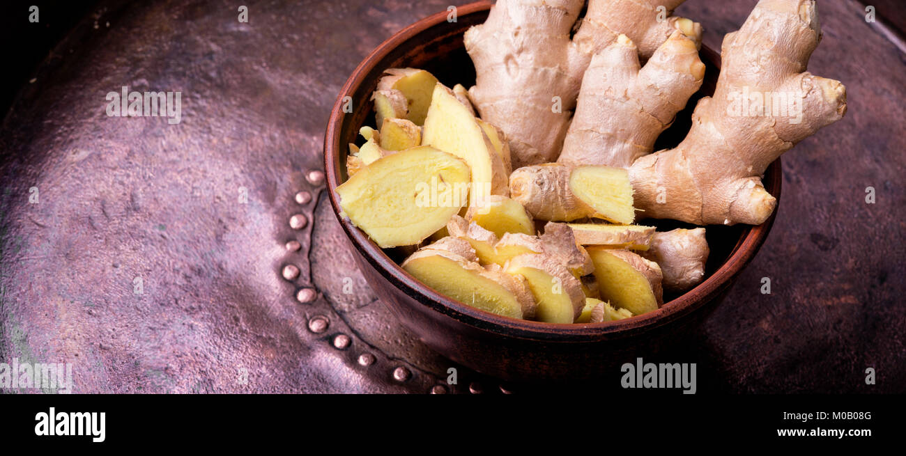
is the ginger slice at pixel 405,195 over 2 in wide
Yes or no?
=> No
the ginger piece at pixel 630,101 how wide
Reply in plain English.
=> I'd put it at 1.3 in.
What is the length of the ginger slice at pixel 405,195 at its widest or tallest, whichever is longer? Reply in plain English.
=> around 1.6 in
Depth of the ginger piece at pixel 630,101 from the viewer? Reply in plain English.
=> The ginger piece at pixel 630,101 sits about 14.5 in away.
